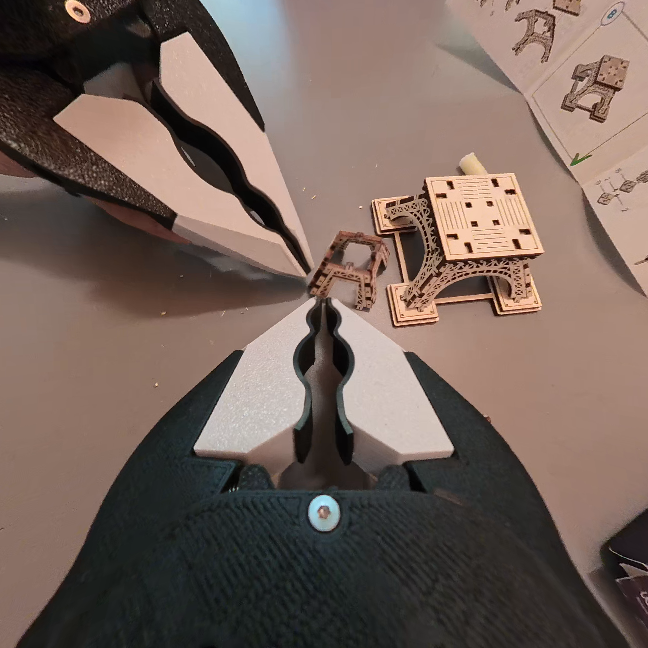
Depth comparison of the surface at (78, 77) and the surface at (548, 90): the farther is the surface at (548, 90).
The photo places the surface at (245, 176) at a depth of 12 centimeters.
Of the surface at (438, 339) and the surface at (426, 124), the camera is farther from the surface at (426, 124).
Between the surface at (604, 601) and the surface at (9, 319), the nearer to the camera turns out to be the surface at (604, 601).
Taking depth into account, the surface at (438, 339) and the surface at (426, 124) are 16 centimeters apart.
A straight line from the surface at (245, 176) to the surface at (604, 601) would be 24 centimeters long.
